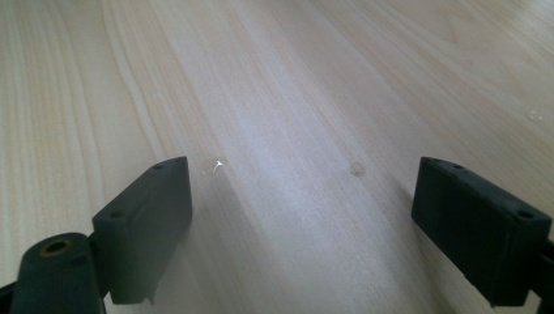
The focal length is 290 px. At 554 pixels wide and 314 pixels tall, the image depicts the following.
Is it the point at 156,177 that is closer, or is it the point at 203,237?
the point at 156,177

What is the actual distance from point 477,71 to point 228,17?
0.13 m

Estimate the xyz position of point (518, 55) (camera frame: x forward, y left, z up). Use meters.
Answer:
(0.139, -0.119, 0.050)

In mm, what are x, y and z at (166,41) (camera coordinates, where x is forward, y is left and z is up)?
(148, 58, 60)

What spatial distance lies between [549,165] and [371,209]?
7.4cm

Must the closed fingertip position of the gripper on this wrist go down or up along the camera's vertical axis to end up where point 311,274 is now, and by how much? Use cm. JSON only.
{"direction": "down", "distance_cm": 3.1}

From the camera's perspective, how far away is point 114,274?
0.06 m

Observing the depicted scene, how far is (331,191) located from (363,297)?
0.04m

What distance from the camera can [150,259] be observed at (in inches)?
2.57

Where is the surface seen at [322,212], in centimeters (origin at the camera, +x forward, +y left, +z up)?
(10.2, -1.6, -2.0)

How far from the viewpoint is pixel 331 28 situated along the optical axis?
0.15m

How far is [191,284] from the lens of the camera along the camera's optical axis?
0.09 metres

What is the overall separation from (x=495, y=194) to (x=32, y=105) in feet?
0.57

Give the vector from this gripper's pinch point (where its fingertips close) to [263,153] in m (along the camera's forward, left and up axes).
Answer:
(0.002, 0.014, 0.008)

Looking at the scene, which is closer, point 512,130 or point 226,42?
point 512,130

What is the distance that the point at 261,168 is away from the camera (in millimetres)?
111

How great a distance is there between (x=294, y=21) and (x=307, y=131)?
0.238ft

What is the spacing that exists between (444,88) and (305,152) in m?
0.07

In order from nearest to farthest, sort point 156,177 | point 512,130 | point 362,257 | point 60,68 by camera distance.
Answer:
point 156,177
point 362,257
point 512,130
point 60,68

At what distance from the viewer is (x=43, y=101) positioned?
0.13 m

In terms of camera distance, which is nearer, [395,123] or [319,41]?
[395,123]

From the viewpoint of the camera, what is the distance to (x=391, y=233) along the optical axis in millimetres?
98

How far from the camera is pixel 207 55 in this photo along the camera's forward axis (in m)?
0.14

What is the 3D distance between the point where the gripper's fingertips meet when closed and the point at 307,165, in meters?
0.005

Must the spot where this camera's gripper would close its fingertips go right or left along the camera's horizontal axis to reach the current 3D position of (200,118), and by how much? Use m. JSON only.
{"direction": "left", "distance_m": 0.042}

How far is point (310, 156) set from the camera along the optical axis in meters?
0.11

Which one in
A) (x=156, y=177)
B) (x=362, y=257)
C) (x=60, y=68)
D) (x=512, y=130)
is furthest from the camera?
(x=60, y=68)
